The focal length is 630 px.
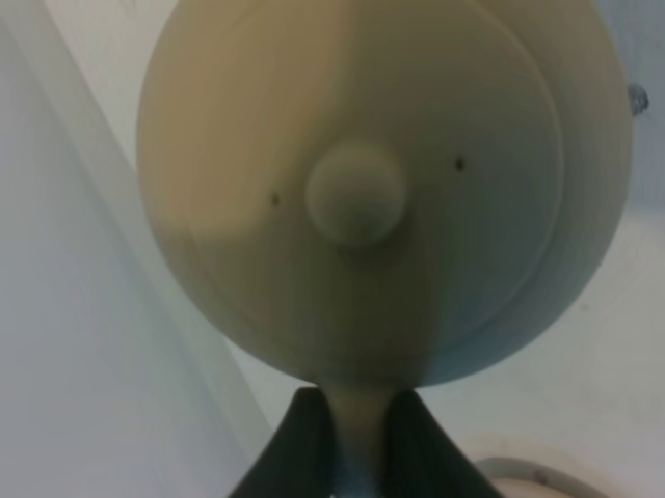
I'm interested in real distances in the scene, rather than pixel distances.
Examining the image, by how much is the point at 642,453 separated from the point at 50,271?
323mm

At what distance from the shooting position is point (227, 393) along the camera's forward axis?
1.436 feet

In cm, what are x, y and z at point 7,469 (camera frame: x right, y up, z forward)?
(-19.3, -12.7, 37.1)

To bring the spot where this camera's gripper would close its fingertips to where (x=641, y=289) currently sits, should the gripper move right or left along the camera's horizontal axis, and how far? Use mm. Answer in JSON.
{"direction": "right", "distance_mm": 95}

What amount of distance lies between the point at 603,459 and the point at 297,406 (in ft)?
0.639

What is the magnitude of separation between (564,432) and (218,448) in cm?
28.5

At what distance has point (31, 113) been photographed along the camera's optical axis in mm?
363

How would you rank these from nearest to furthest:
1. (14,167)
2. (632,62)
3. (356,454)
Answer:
1. (356,454)
2. (632,62)
3. (14,167)

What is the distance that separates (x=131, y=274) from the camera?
1.357 feet

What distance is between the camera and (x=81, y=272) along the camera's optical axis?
39.3cm

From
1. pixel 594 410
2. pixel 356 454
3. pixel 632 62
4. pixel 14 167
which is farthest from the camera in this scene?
pixel 14 167

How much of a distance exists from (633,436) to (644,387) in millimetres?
27

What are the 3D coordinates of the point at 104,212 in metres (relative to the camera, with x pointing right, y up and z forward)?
(-0.147, 0.026, 0.399)

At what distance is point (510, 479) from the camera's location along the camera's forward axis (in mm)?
292

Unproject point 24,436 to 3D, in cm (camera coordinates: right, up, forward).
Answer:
(-18.5, -10.8, 37.5)

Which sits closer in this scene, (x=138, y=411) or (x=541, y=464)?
(x=541, y=464)

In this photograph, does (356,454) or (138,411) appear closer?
(356,454)

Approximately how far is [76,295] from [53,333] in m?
0.026

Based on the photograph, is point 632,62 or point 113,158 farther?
point 113,158

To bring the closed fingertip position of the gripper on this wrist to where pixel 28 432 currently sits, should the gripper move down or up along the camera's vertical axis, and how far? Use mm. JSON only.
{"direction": "down", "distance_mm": 76}

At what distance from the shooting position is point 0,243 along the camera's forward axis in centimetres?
35.1

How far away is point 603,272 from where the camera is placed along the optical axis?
8.35 inches

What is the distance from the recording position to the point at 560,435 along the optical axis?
0.871ft

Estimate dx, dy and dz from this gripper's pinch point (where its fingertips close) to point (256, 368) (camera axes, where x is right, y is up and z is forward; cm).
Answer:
(-5.5, -4.2, 27.0)

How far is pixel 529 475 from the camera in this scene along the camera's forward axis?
11.44 inches

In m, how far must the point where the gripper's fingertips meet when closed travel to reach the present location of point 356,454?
0.018

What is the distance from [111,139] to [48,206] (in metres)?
0.059
